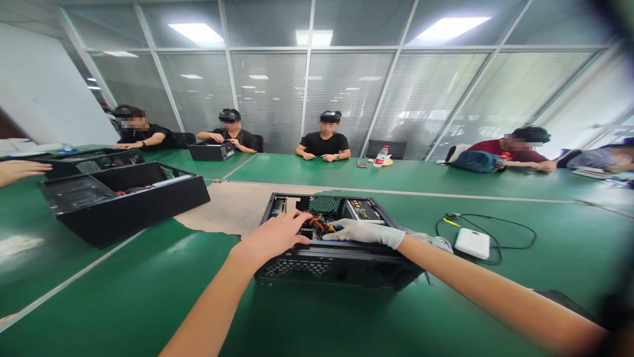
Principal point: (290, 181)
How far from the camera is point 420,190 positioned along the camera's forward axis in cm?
105.4

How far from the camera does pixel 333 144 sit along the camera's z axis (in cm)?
159.1

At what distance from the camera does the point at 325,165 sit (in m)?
1.399

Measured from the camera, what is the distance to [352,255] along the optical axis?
312mm

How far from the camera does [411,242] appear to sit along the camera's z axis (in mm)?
288

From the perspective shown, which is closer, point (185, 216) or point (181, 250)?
point (181, 250)

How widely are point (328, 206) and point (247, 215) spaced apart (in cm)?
33.9

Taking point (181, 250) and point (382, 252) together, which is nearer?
point (382, 252)

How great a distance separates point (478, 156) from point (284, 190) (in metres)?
1.699

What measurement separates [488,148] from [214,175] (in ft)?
9.123

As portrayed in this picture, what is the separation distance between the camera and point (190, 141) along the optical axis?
2809 mm

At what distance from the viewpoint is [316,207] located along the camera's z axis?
1.891 ft

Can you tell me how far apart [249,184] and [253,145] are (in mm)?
1074

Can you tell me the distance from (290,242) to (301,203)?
0.992 feet

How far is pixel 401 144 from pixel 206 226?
2573 mm

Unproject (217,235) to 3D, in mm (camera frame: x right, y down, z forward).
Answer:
(-254, 248, 542)

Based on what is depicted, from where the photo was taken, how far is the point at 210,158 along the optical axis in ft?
4.656

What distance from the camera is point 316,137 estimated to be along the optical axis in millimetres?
1598

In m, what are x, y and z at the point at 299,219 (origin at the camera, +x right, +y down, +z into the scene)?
(0.019, 0.102, 0.320)

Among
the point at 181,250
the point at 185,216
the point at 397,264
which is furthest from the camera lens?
the point at 185,216

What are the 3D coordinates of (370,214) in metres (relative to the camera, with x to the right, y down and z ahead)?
(0.236, 0.125, 0.457)

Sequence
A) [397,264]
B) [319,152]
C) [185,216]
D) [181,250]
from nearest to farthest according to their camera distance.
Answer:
[397,264]
[181,250]
[185,216]
[319,152]

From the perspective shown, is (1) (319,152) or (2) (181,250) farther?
(1) (319,152)
